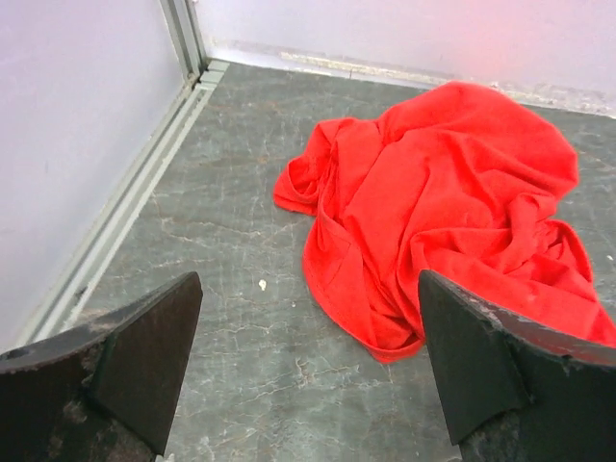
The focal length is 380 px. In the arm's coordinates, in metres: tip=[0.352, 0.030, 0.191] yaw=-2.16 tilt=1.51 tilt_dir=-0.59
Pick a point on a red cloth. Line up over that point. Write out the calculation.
Red cloth: pixel (448, 185)
Where the gripper would land: (311, 388)
Error right in the image ≈ 0.128 m
Error up in the image ≈ 0.169 m
Image right, in the arm's axes = (cos(yaw), sin(yaw)) = (cos(-2.16), sin(-2.16)) = (-0.556, -0.831)
Image up, in the arm's axes = (-sin(yaw), cos(yaw)) = (0.831, -0.556)
Move = error right × image right + error up × image up = 0.128 × (-0.556, -0.831) + 0.169 × (0.831, -0.556) = (0.069, -0.200) m
Target = tip + move = (0.352, 0.030) + (0.069, -0.200) = (0.421, -0.170) m
Distance to move = √(0.069² + (-0.200)²) = 0.212 m
Lined up already (within 0.02 m)? 0.212 ≥ 0.02, so no
